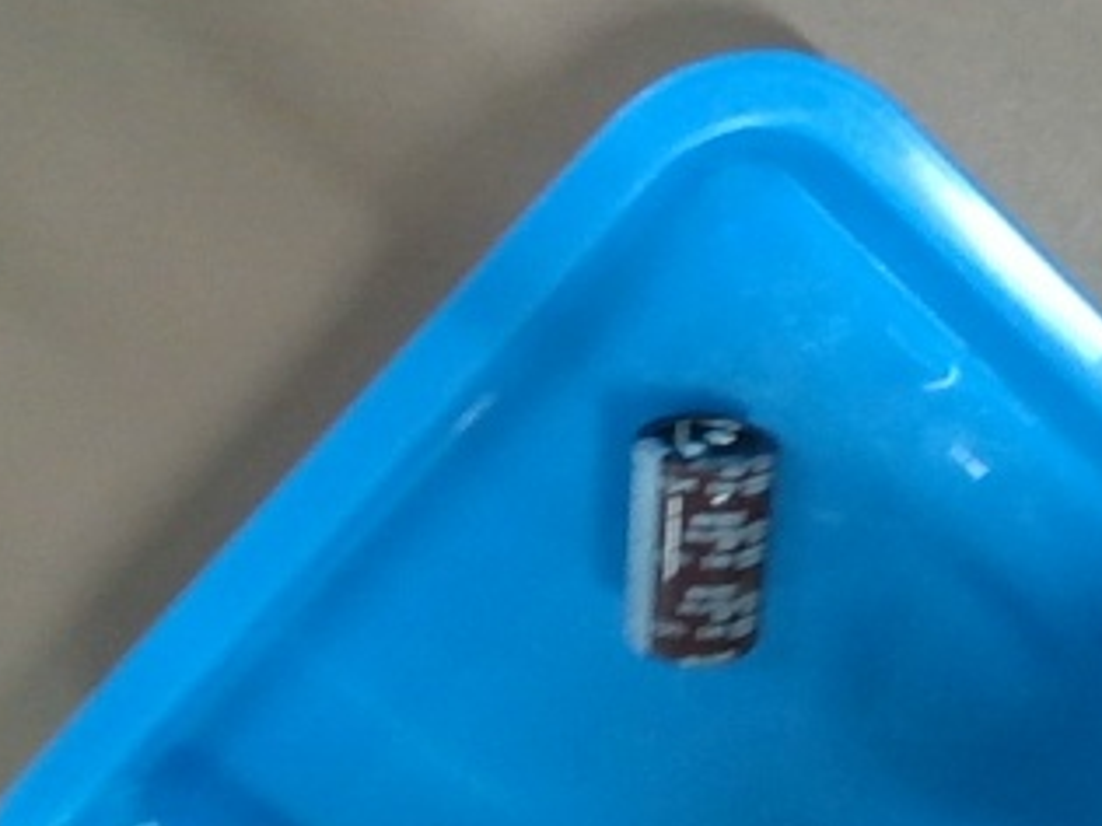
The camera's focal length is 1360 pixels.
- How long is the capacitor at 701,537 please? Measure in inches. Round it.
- around 2 in
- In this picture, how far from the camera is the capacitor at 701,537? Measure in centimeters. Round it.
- around 27 cm
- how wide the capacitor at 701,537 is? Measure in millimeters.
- around 29 mm
